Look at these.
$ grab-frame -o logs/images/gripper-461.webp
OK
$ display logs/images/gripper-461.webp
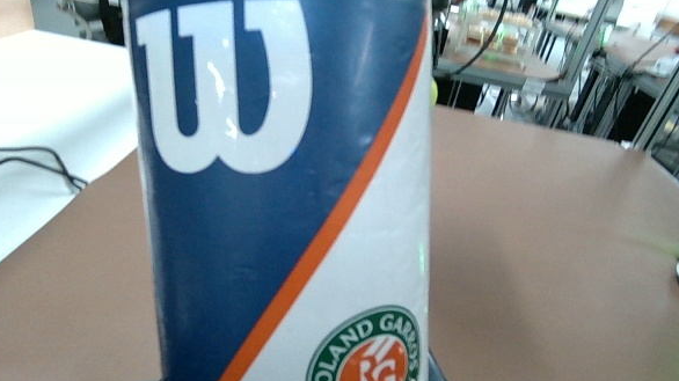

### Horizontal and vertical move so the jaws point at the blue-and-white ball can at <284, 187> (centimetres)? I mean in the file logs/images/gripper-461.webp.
The offset is 0.0 cm to the left and 7.2 cm up.

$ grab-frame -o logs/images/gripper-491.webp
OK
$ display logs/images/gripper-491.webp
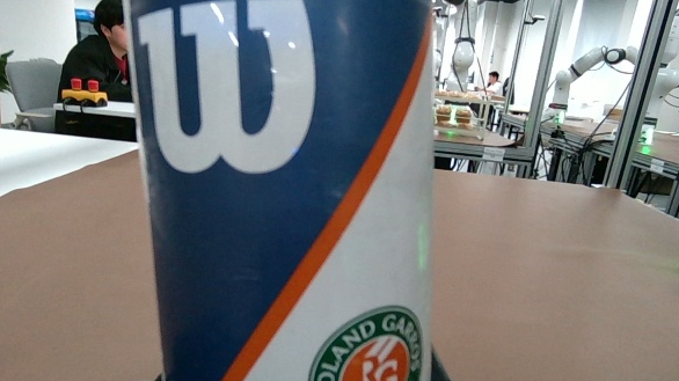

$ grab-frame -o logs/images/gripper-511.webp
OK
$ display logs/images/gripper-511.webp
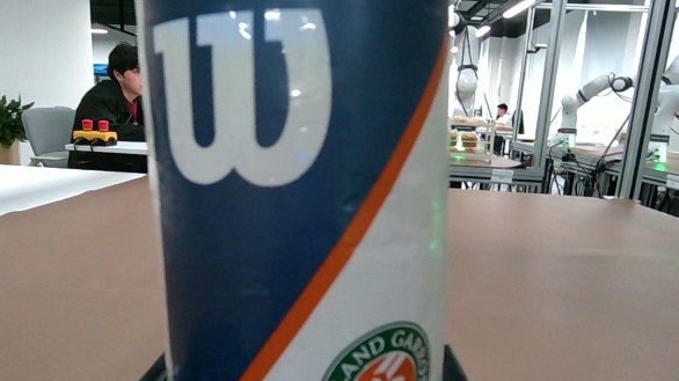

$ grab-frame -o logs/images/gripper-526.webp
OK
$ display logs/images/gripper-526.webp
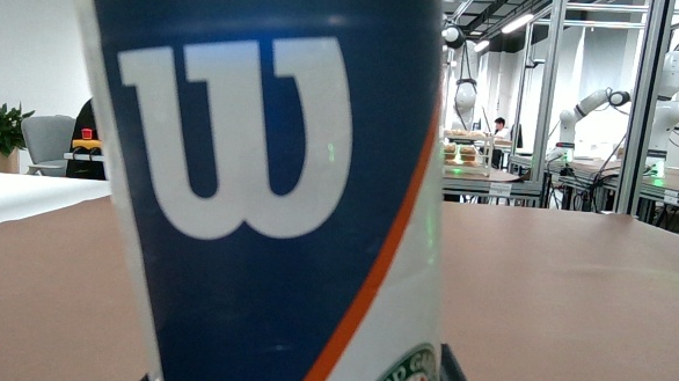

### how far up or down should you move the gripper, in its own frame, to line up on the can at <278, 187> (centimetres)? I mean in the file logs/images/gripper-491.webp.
Move 7.2 cm up.

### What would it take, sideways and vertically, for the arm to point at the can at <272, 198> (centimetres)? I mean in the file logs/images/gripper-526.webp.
Translate 0.0 cm to the left and 7.1 cm up.

